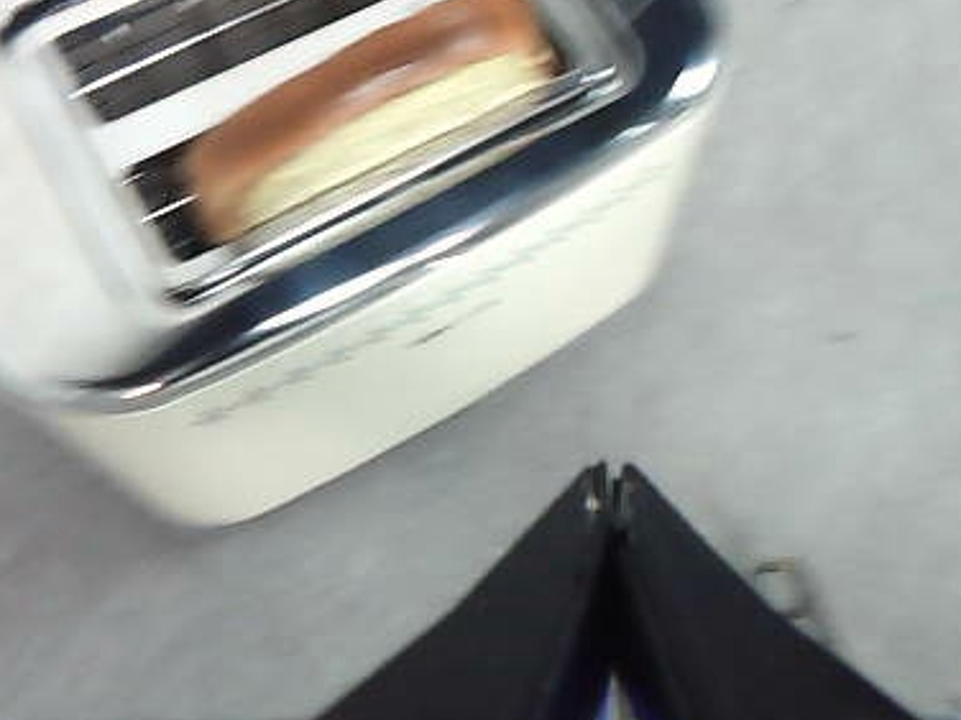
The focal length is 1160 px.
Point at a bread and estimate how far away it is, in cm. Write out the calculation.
Location: (474, 52)
Endpoints: (192, 190), (536, 23)
Span in the image = √((536 − 192)² + (190 − 23)²) = 382 px
Real span ≈ 11.1 cm
Distance = focal length × real span ÷ span in the image = 1160 × 11.1 ÷ 382 = 33.7 cm
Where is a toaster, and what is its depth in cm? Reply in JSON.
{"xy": [228, 371], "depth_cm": 33.2}
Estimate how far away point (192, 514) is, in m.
0.442
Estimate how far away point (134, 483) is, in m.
0.401
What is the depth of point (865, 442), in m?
0.520
